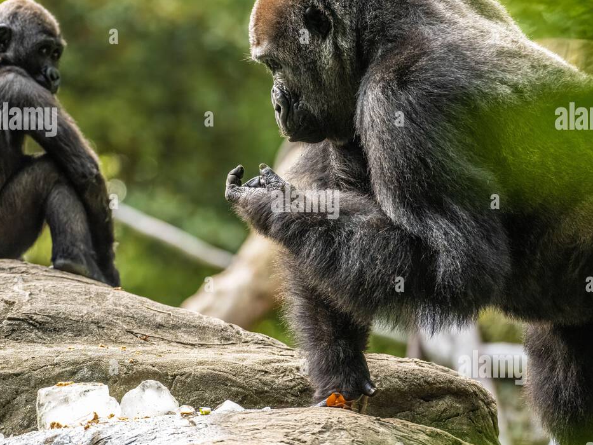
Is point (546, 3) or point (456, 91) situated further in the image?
point (456, 91)

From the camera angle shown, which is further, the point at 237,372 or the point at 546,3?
the point at 237,372

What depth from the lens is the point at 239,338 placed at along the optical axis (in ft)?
19.7

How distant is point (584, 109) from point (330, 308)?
1.54m

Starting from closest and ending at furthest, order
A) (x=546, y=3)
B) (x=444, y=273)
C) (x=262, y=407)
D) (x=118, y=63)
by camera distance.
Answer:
(x=546, y=3) < (x=444, y=273) < (x=262, y=407) < (x=118, y=63)

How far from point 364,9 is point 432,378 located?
2.13m

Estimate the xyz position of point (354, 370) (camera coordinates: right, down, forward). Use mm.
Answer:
(292, 742, 4537)

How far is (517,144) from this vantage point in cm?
420

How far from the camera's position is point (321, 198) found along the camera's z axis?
429 cm

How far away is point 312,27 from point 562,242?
5.30 ft

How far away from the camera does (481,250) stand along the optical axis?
3.98 metres

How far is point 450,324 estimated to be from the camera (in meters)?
4.13

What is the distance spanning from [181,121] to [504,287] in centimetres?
1383

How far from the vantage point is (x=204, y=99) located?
55.7 feet

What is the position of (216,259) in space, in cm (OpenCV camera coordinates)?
(-107, 50, 1215)

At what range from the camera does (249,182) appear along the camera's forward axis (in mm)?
4368

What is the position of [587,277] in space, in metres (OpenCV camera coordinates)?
(1.39, 0.26, 4.32)

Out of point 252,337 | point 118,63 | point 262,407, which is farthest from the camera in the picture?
point 118,63

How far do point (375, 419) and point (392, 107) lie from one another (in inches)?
54.0

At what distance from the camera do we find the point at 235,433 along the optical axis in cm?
359

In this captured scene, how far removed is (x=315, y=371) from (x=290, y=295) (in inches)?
16.2

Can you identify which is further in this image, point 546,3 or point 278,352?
point 278,352

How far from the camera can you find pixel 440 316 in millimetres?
4115
